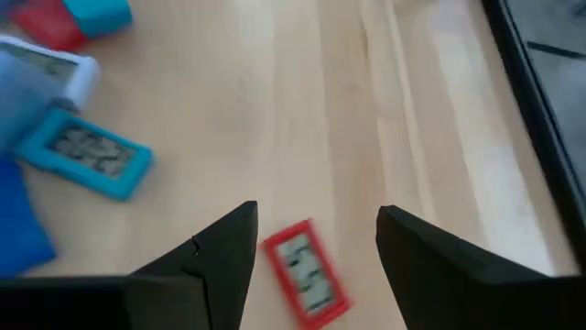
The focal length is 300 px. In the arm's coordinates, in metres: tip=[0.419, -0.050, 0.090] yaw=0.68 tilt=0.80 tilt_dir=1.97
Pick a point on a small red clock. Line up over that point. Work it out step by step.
Small red clock: at (304, 274)
Spot straight below the gripper: (267, 246)
Gap right in the image ≈ 0.025 m
Gap up in the image ≈ -0.017 m
Image right, in the arm's axes = (cos(yaw), sin(yaw)) = (cos(0.68), sin(0.68)) = (0.778, 0.629)
Image up, in the arm's axes = (-sin(yaw), cos(yaw)) = (-0.629, 0.778)
Move = gap right · image right + gap up · image up = 0.025 · (0.778, 0.629) + (-0.017) · (-0.629, 0.778) = (0.030, 0.002) m
New position = tip + move = (0.419, -0.050) + (0.030, 0.002) = (0.449, -0.048) m
Distance to move = √(0.030² + 0.002²) = 0.030 m
Lined up already (within 0.02 m)? 0.030 ≥ 0.02, so no
